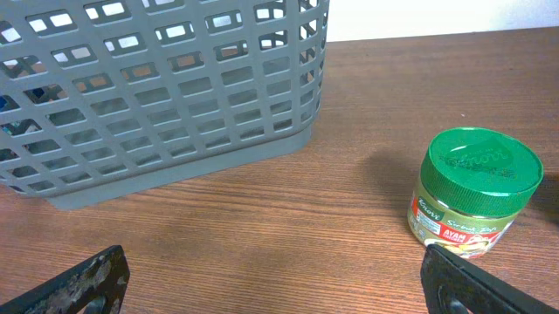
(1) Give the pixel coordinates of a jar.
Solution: 472,192
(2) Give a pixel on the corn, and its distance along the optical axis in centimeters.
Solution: not visible
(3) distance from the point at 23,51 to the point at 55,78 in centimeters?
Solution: approximately 2.4cm
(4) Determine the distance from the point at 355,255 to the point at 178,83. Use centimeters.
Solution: approximately 20.9cm
